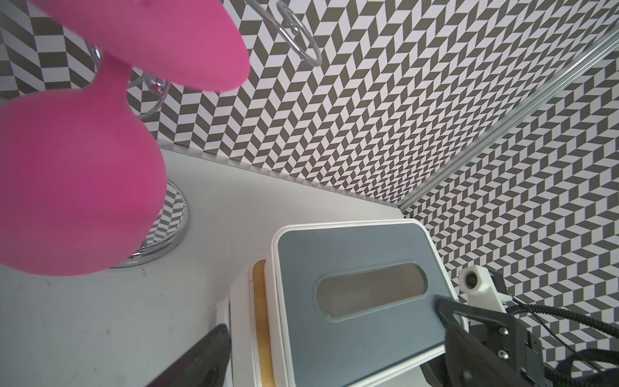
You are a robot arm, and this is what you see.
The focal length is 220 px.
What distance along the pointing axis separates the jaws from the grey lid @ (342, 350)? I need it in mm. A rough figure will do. ~36 millimeters
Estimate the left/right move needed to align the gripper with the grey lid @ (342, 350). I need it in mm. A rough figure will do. right 13 millimeters
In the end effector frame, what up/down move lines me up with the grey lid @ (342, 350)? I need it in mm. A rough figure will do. down 75 millimeters
